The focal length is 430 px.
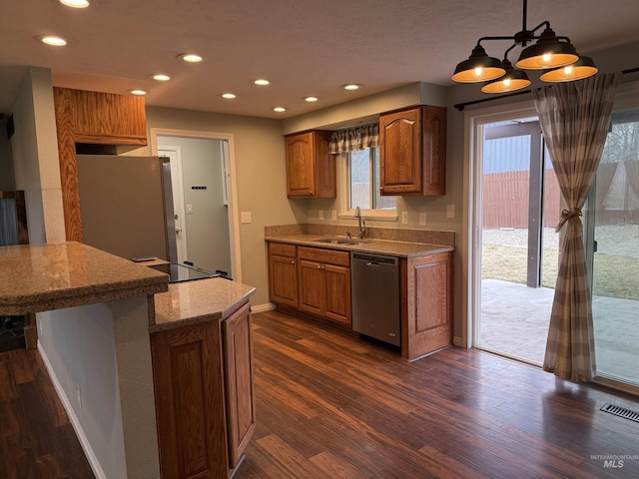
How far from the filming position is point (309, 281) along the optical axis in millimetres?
4555

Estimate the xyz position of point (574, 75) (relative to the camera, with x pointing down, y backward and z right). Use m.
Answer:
(-0.69, -1.83, 1.08)

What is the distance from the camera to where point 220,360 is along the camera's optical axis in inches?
75.3

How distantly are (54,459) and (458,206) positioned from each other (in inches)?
131

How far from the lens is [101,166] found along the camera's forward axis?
328 cm

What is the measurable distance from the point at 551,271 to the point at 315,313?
12.3 ft

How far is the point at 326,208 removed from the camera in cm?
520

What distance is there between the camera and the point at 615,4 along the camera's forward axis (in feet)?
6.98

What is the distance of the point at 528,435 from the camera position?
7.93 ft

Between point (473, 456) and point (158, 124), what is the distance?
12.7 feet

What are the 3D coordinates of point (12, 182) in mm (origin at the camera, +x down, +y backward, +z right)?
(-635, -4793, -3397)

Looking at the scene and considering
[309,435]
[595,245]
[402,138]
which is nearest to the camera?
[309,435]

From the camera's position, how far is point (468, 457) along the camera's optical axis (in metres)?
2.24

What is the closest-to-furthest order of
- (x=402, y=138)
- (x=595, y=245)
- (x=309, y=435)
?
(x=309, y=435), (x=595, y=245), (x=402, y=138)

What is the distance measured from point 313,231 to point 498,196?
3188 mm

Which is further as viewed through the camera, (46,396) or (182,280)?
(46,396)

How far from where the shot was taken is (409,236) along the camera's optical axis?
417 cm

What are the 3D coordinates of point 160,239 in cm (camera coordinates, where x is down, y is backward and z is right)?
(0, -355, -131)

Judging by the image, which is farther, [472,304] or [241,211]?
[241,211]

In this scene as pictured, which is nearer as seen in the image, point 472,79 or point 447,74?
point 472,79

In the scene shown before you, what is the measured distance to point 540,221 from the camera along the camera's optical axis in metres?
6.00

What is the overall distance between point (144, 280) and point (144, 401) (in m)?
0.48

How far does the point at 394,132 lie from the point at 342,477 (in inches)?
108
